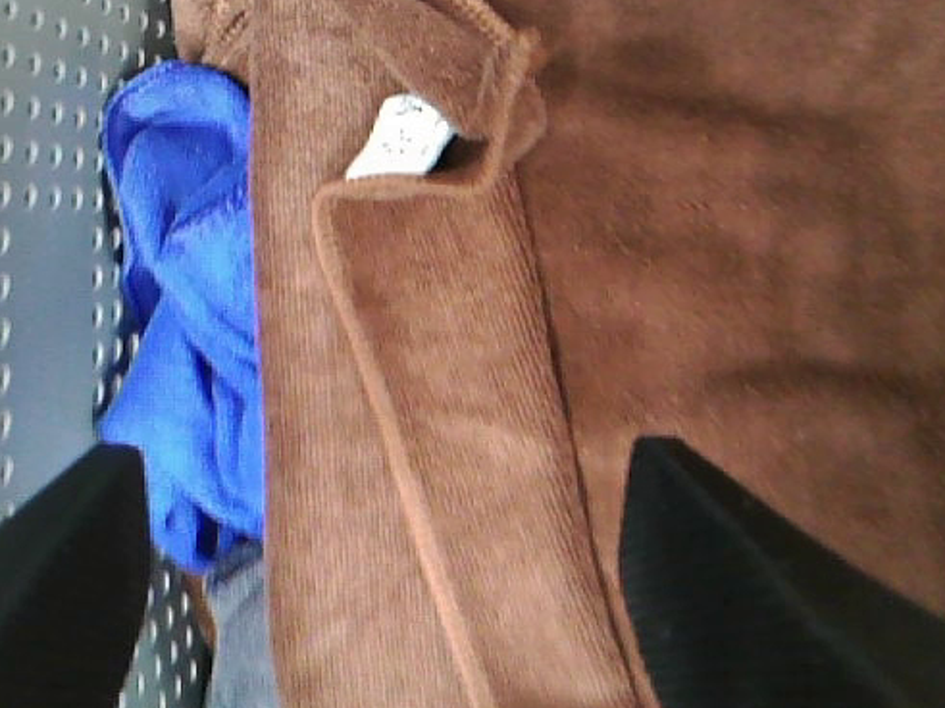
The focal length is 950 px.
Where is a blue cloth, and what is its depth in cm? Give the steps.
Location: (183, 341)
Endpoints: (171, 62), (186, 568)
Span in the image = √((186 - 171)² + (568 - 62)²) = 506 px
Actual span ≈ 13.9 cm
Distance = focal length · actual span / span in the image = 950 · 13.9 / 506 = 26.1 cm
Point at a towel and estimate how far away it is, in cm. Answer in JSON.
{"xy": [539, 226], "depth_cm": 22.5}
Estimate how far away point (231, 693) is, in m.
0.252
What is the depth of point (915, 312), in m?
0.215
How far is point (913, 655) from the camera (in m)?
0.072
